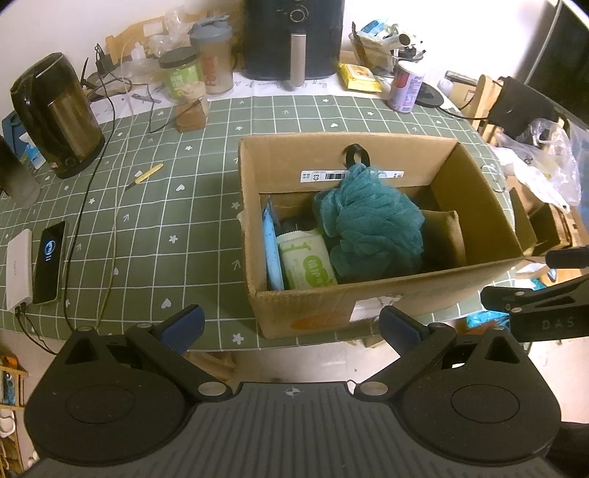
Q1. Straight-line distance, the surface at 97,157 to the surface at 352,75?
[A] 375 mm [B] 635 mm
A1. [B] 635 mm

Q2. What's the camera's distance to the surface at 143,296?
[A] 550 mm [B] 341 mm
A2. [B] 341 mm

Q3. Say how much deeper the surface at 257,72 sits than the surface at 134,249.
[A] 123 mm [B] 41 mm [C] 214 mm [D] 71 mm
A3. [C] 214 mm

